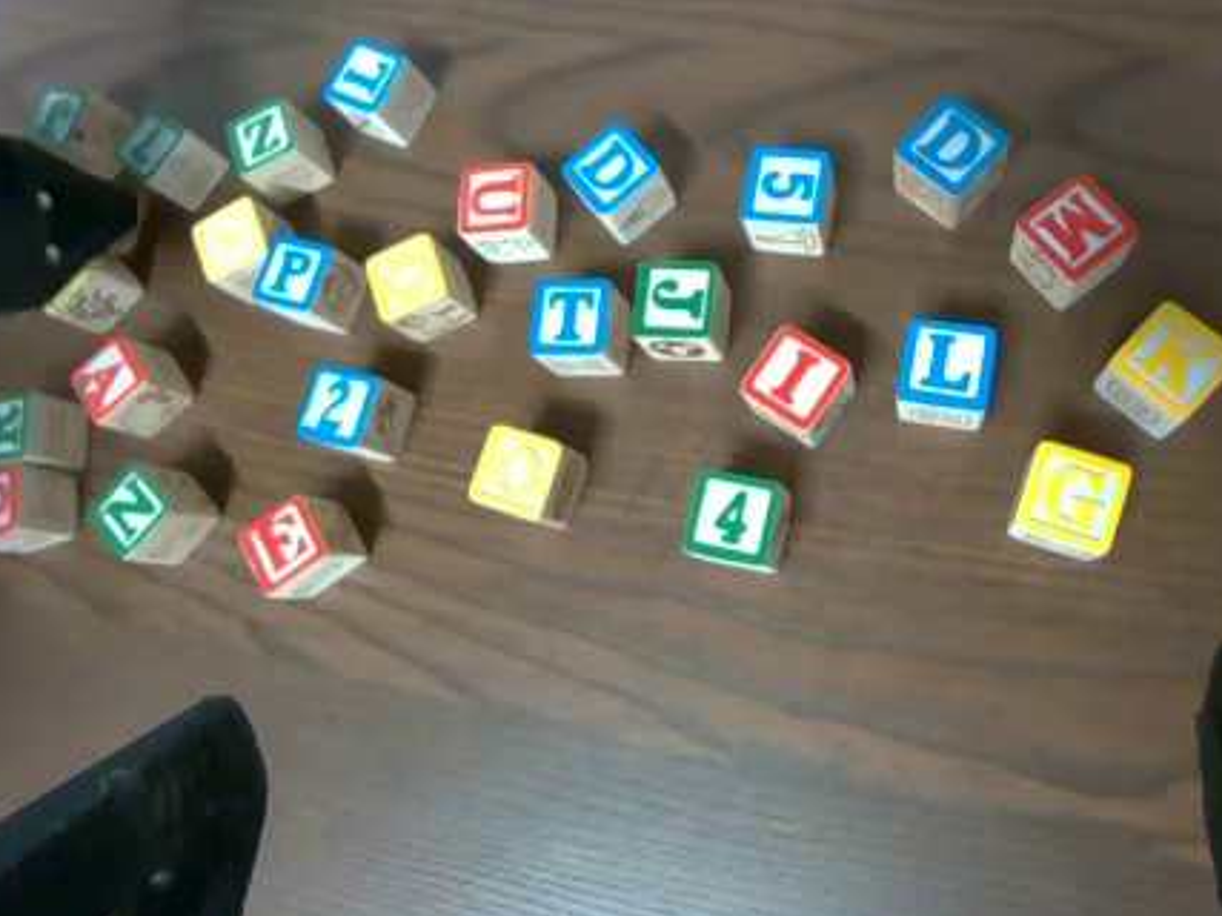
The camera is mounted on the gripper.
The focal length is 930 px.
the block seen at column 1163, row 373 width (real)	0.037 m.
